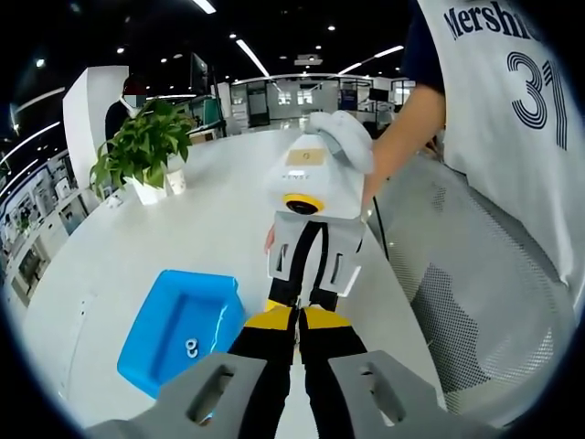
Can you estimate how far the potted plant at (142, 147) is from the point at (146, 326) (cm)? Leave out the unit. Answer: 43.1
Which is nearer to the camera, would you say: the point at (239, 144) or the point at (164, 255)? Answer: point at (164, 255)
Looking at this photo, would you say the potted plant at (142, 147) is nearer to the camera than the point at (423, 305)? Yes or no? Answer: no
Not the pixel distance, the real one: how far is the point at (388, 218) from the point at (423, 305) (cm)? Leave out the unit. Answer: 17.7
the depth at the point at (388, 218) (cm)? Leave out the unit. Answer: 33.5
Please tell me the depth of the point at (374, 301) as seen from the camera. (in cm) Leave out the unit. Answer: 22.4
